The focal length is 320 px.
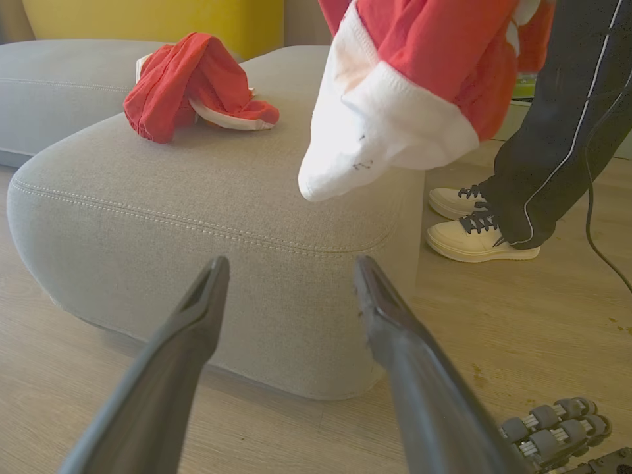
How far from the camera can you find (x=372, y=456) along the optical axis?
0.484 metres

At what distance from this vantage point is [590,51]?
0.503m

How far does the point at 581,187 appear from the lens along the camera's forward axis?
627 millimetres

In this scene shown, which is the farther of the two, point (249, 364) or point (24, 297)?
point (24, 297)

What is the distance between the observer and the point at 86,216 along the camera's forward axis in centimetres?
37.0

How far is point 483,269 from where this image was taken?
831 millimetres

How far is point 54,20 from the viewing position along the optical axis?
1.231 m

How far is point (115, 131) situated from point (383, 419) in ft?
1.982

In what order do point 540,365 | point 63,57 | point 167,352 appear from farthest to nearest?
point 63,57
point 540,365
point 167,352

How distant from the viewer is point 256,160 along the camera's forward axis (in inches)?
15.30

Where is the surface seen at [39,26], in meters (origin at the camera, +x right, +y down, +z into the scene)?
(-1.191, -0.912, 1.259)

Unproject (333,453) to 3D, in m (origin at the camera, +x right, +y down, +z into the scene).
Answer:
(0.026, 0.321, 0.484)

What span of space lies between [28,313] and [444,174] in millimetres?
1288

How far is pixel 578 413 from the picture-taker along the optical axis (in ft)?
1.136

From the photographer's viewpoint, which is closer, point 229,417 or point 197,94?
point 197,94

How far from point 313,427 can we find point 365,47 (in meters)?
0.524

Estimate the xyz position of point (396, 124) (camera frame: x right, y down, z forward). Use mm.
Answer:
(41, -58, 164)

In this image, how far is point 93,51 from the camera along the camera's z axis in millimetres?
967

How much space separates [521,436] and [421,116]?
0.353 meters

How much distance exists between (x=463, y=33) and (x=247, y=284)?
0.903 feet

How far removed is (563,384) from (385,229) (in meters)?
0.524

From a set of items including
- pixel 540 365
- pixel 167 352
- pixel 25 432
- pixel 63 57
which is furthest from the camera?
pixel 63 57
